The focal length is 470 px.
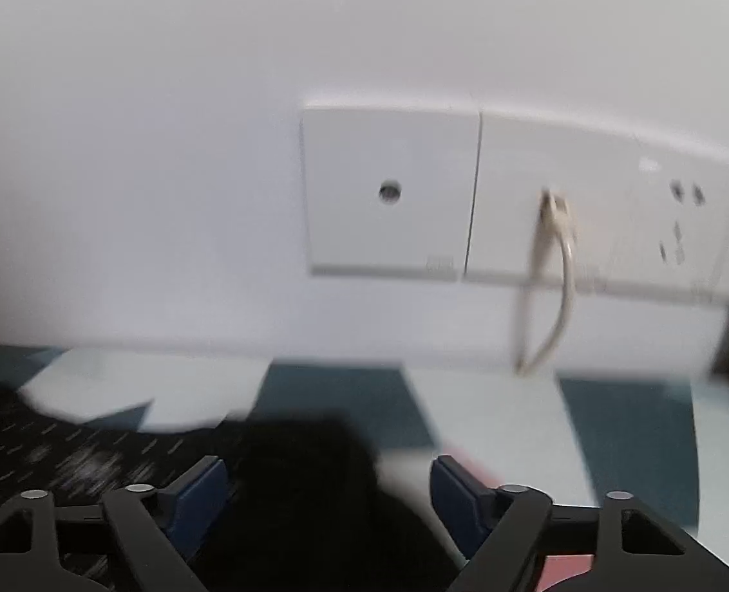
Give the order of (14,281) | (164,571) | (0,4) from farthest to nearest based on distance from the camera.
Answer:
(14,281), (0,4), (164,571)

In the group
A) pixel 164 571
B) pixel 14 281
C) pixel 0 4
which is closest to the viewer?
pixel 164 571

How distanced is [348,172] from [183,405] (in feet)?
0.529

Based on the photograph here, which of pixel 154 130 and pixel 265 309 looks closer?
pixel 154 130

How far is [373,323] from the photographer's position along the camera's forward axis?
11.33 inches

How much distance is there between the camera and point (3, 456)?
206 mm

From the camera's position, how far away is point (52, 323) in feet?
0.986

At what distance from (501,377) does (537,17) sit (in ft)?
0.678

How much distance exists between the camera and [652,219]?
235 millimetres

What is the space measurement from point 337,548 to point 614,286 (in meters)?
0.209

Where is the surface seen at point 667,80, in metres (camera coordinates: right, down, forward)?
(0.158, -0.116, 0.197)

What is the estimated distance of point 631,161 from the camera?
21.9cm

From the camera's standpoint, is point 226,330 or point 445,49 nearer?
point 445,49

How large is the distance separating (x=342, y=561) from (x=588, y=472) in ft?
0.461

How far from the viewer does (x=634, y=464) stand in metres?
0.230

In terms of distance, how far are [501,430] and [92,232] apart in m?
0.268

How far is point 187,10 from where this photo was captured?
195 mm

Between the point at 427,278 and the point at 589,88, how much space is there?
0.450ft

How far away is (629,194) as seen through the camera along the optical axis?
22.9 cm

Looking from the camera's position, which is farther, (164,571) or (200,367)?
(200,367)

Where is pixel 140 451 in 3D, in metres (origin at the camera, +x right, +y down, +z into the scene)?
(-0.118, 0.081, 0.227)

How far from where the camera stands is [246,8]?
0.195 m

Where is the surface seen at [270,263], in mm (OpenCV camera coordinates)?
(-52, -19, 270)
